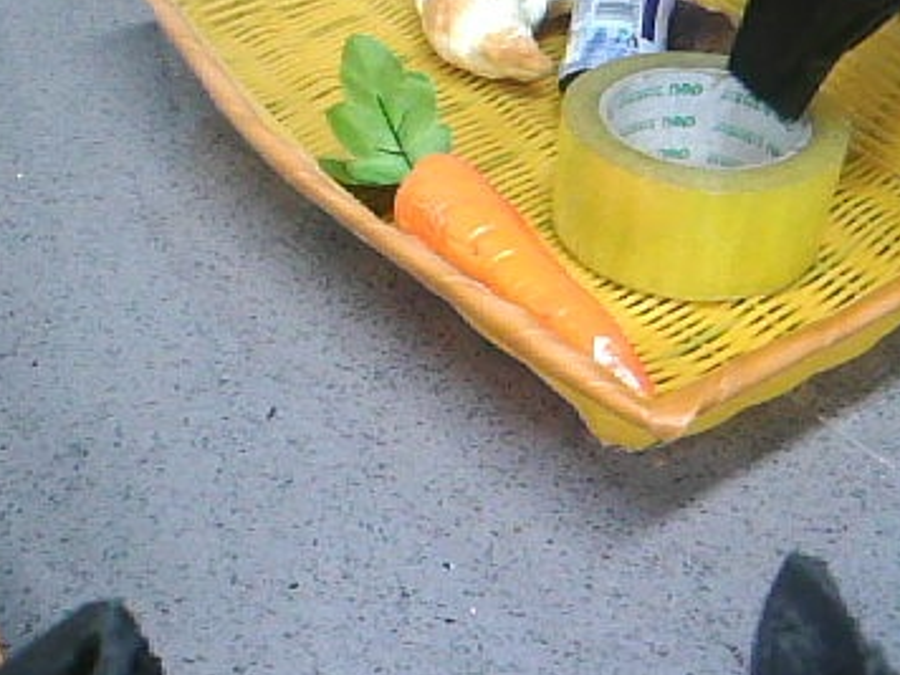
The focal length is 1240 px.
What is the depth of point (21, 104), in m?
0.575
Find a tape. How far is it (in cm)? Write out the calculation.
Location: (693, 198)
Edge pixels: (558, 143), (828, 210)
Apparent size = √((828 - 558)² + (210 - 143)²) = 278 px
True size ≈ 10.4 cm
Depth = focal length · true size / apparent size = 1240 · 10.4 / 278 = 46.4 cm
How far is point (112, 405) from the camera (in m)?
0.434
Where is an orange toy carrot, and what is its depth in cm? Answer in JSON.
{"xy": [446, 206], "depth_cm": 45.7}
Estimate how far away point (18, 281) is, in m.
0.482
